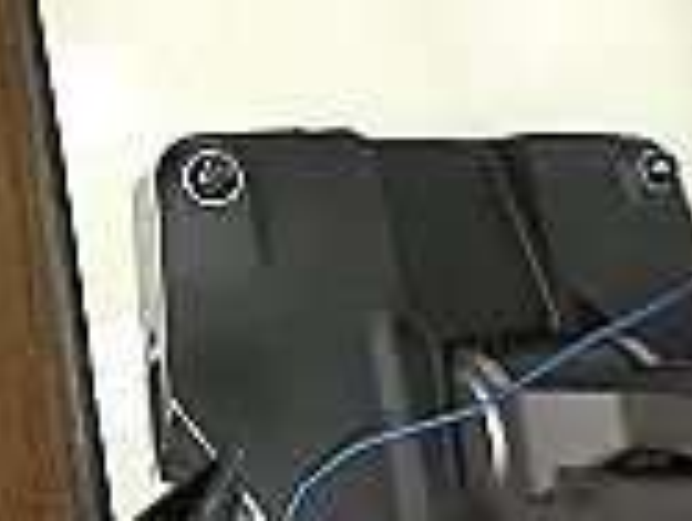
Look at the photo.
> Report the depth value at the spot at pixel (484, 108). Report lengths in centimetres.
90.9 cm from the camera.
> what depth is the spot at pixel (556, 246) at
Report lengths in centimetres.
That's 58.4 cm.
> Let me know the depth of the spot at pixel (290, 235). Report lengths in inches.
18.5 in or so.
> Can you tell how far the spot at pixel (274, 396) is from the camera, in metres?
The camera is 0.429 m from the spot at pixel (274, 396).
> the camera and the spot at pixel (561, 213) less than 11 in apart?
No.
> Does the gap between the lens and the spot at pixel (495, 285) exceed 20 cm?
Yes.
